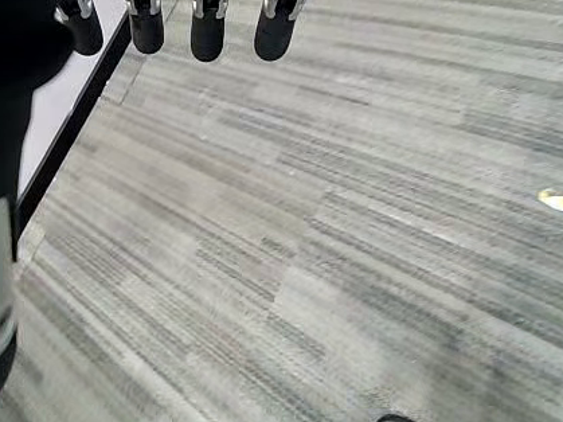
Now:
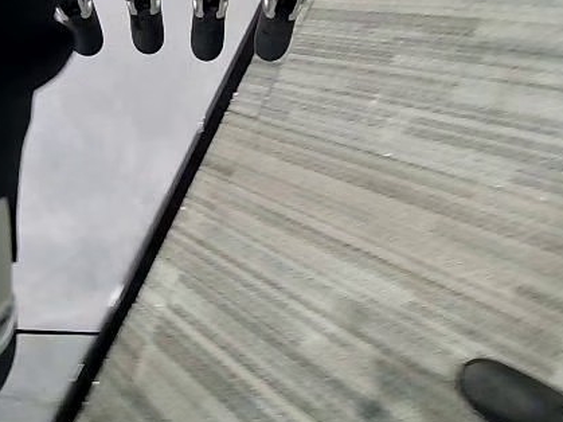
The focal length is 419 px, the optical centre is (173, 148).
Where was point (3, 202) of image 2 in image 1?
on the gripper
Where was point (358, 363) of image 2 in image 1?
[156, 296]
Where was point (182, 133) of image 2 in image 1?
[52, 113]
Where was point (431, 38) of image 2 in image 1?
[247, 45]
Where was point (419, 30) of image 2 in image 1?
[240, 38]
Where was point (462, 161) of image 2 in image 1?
[248, 144]
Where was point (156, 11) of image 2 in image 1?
on the gripper
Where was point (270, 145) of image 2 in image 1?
[126, 127]
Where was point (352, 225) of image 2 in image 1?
[171, 192]
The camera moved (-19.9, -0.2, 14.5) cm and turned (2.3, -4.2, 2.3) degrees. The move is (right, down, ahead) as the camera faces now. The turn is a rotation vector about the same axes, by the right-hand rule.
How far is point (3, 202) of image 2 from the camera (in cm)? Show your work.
Same point in image 1: it moves with the camera, so can't triangulate
Estimated depth ≈ 7.3 cm
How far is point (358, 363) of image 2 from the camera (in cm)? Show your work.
Same point in image 1: (156, 296)
Lens distortion: small
Corrected for the turn = (156, 296) rotated by (-2.3, 4.2, -2.3) degrees = (193, 315)
Parallax in x = 193 - 358 = -165 px
Pixels from centre = 193 - 173 = 20 px
Depth = (focal length * move right - pixels from centre * move ahead) / parallax = (419 * (-19.9) - 20 * 14.5) / (-165) = (-8338.1 - 290) / (-165) = -8628.1 / (-165) = 52.3 cm
